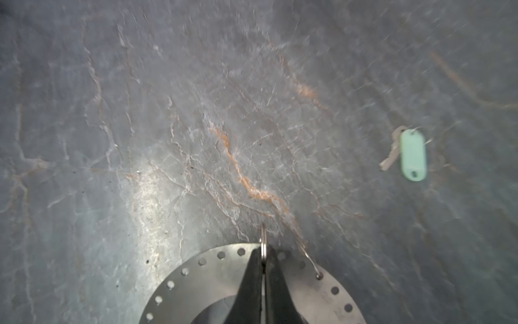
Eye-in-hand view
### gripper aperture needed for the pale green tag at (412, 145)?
2.5 centimeters

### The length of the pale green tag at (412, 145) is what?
5.0 centimeters

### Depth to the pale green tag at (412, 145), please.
17.9 centimeters

